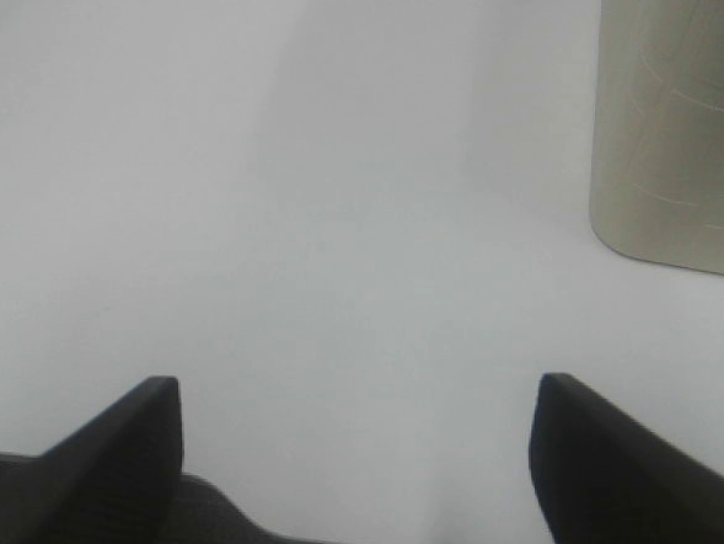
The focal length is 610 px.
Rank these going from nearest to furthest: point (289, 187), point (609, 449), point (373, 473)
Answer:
point (609, 449) < point (373, 473) < point (289, 187)

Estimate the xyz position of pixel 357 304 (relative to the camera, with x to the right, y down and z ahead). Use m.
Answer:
(-0.003, 0.020, 0.377)

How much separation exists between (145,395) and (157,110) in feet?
1.315

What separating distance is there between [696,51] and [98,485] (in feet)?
0.937

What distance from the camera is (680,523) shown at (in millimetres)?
73

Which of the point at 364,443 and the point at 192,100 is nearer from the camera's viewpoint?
the point at 364,443

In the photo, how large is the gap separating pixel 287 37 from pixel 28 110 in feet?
0.675

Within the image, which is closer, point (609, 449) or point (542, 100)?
point (609, 449)

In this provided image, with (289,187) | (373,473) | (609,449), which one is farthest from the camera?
(289,187)

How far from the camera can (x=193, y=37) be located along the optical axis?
503mm

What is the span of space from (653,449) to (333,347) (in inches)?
11.01

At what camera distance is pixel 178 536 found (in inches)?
12.25

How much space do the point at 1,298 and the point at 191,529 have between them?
7.46 inches

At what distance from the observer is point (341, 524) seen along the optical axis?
0.314 meters

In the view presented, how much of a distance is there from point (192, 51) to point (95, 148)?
11.7cm

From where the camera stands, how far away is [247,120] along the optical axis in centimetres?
45.6

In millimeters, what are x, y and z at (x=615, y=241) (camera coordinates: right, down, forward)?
(159, -19, 389)

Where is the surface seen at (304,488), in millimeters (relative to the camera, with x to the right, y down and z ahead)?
(-30, 112, 323)

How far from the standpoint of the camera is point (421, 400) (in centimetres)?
34.6

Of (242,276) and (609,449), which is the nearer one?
(609,449)

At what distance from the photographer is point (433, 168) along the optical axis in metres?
0.431

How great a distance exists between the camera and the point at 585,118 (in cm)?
45.4

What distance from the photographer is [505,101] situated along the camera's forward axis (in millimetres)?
464
